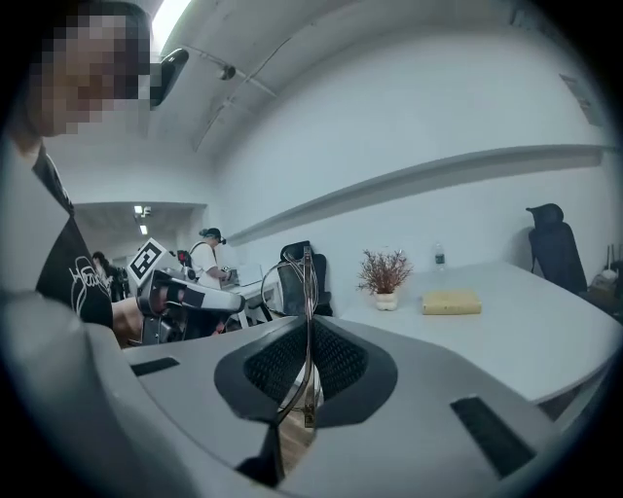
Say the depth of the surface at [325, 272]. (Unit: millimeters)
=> It's about 1345 mm away.
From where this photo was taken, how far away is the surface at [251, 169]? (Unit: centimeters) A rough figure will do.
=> Close to 170 cm.
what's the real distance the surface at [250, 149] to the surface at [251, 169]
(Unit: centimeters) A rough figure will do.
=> About 32 cm, straight-line.
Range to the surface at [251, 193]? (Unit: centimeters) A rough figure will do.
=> Depth: 173 cm.
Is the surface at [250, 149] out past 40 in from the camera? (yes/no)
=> Yes
